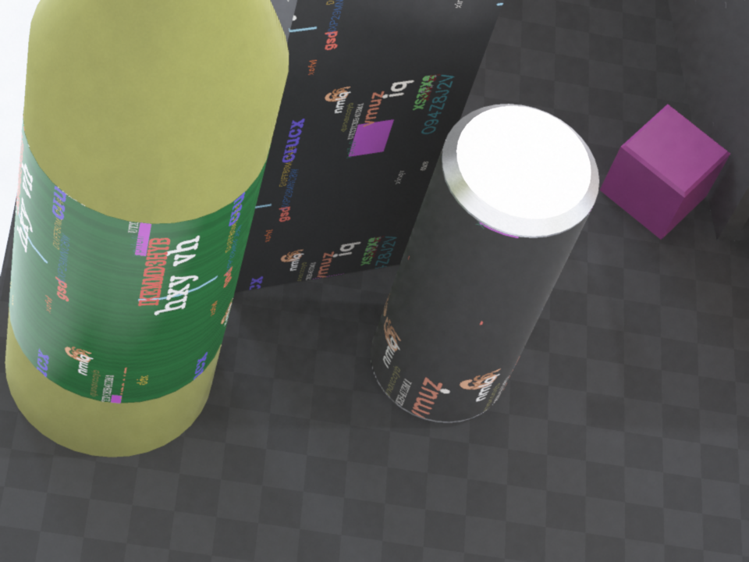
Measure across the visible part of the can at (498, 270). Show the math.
Physical span ≈ 5.2 cm
Opposite edges: (410, 238), (551, 290)
Span in the image = √((551 − 410)² + (290 − 238)²) = 150 px
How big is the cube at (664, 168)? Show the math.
Physical span ≈ 4.4 cm
Opposite edges: (629, 213), (697, 128)
Span in the image = √((697 − 629)² + (213 − 128)²) = 109 px
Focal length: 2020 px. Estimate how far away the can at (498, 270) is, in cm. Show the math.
Depth = focal length × physical span / span in the image = 2020 × 5.2 / 150 = 70.0 cm
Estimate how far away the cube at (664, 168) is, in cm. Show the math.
Depth = focal length × physical span / span in the image = 2020 × 4.4 / 109 = 81.5 cm
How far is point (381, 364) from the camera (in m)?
0.748
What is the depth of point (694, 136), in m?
0.812
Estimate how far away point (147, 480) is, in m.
0.721
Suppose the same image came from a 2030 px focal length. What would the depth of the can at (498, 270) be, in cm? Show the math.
Depth = focal length × physical span / span in the image = 2030 × 5.2 / 150 = 70.4 cm
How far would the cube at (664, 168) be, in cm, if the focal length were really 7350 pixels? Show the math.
Depth = focal length × physical span / span in the image = 7350 × 4.4 / 109 = 296.7 cm
